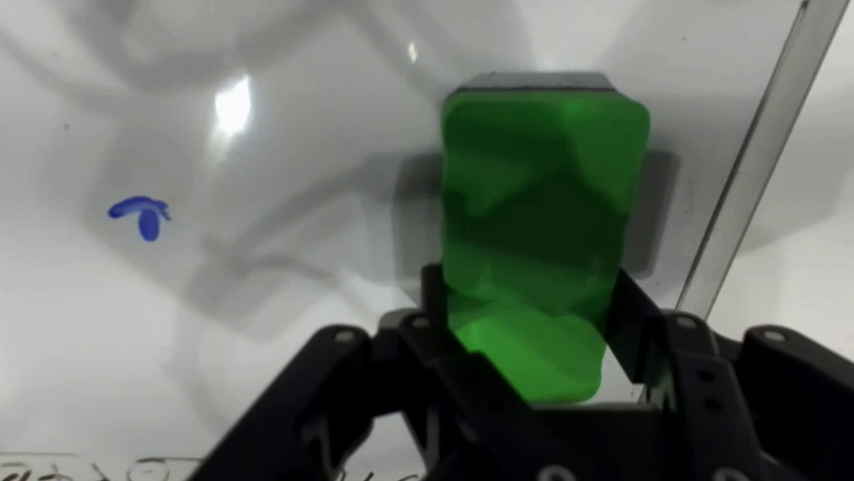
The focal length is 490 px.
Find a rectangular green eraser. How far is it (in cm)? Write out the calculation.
Position in the image: (544, 201)
Opposite edges: (443, 237), (624, 239)
Size in pixels = sqrt((624 - 443)**2 + (239 - 237)**2) = 181 px
Actual size ~ 5.3 cm
Distance from the camera = focal length * actual size / size in pixels = 490 * 5.3 / 181 = 14.3 cm
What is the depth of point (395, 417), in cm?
20.2
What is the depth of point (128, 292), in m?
0.17
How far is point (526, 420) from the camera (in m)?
0.08
